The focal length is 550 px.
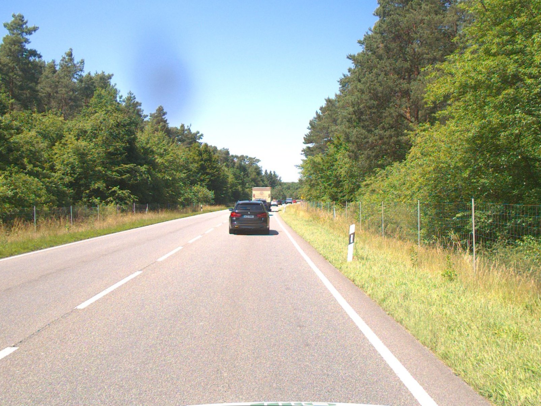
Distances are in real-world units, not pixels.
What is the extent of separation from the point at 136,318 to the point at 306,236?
16.0m

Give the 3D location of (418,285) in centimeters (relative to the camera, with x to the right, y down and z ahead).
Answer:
(259, 137, 960)

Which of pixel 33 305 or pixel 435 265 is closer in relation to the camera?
pixel 33 305

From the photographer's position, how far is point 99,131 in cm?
5836

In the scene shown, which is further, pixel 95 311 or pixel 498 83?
pixel 498 83

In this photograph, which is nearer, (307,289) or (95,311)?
(95,311)

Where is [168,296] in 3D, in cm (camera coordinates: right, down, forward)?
(-162, 142, 868)

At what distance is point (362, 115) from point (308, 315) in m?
37.1

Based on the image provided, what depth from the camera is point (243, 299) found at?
867cm

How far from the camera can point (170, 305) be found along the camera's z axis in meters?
7.95

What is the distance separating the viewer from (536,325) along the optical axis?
6.90 m

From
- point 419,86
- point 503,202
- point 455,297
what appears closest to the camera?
point 455,297

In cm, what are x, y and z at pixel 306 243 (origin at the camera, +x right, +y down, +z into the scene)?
(131, 141, 2006)

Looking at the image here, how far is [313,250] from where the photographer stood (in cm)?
1703

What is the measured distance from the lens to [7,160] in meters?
37.0

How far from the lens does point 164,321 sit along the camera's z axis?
6.82 metres

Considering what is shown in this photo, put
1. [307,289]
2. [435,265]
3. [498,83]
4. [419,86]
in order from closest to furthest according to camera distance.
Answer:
[307,289] → [435,265] → [498,83] → [419,86]

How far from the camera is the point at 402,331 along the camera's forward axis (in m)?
6.52

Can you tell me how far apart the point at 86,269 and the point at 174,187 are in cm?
5455

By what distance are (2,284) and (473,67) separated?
1285 cm

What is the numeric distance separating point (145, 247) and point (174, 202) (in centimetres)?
5566

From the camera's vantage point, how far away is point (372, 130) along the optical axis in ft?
147

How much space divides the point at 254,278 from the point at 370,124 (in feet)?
108
